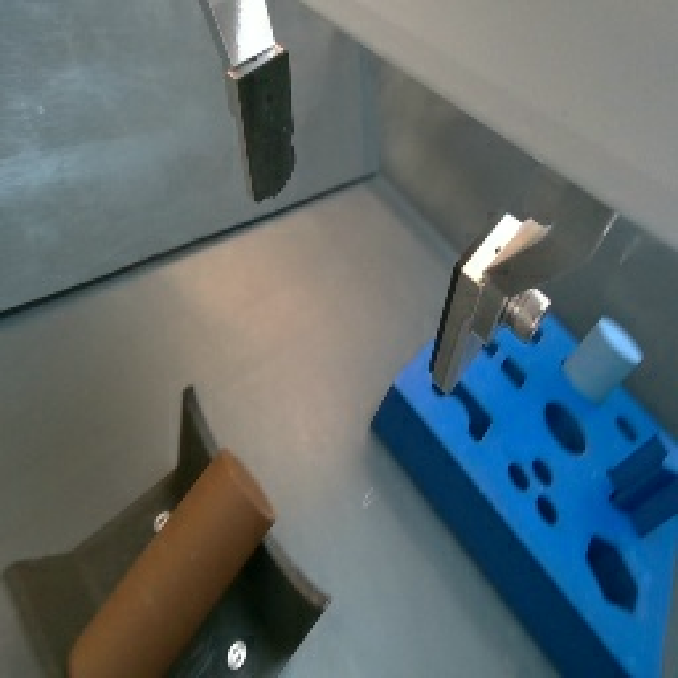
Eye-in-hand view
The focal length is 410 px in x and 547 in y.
**Question:** Does the camera see the board at (504,520) at a greater distance than the peg at (173,583)?
(1) No
(2) Yes
**Answer:** (2) Yes

**Question:** Find the distance between point (623,501) and the camera.
(1) 336 millimeters
(2) 479 millimeters
**Answer:** (1) 336 millimeters

**Question:** Give me the direct distance from the board at (504,520) to the peg at (173,583).
(1) 472 millimeters
(2) 227 millimeters
**Answer:** (2) 227 millimeters

